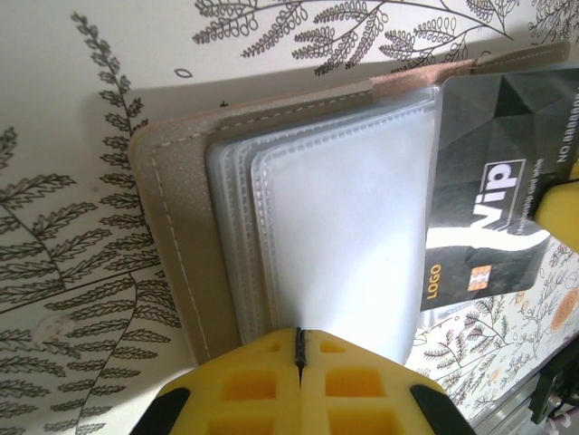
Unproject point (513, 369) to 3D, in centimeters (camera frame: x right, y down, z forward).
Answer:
(16.3, 11.2, 25.8)

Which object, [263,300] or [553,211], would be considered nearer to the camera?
[263,300]

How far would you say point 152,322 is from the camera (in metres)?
0.082

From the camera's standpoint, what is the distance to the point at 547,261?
0.714 ft

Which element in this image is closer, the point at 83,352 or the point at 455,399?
the point at 83,352

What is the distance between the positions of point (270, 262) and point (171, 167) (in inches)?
1.17

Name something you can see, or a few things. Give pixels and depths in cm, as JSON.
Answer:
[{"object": "holder", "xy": [172, 254], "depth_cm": 7.4}]

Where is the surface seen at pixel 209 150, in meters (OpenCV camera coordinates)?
(-0.016, -0.013, 0.069)

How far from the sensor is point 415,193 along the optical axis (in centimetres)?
10.1

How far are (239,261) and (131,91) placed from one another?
4.0 centimetres

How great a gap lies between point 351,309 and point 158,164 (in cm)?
6.6

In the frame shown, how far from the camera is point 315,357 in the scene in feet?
0.241

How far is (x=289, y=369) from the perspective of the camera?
0.227 ft

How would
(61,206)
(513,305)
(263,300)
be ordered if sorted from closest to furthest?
(61,206) → (263,300) → (513,305)

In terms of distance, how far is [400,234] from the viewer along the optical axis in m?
0.103

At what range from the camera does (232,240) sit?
0.076m

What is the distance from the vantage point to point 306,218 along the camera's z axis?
0.081 meters

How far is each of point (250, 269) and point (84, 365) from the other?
4.2 cm
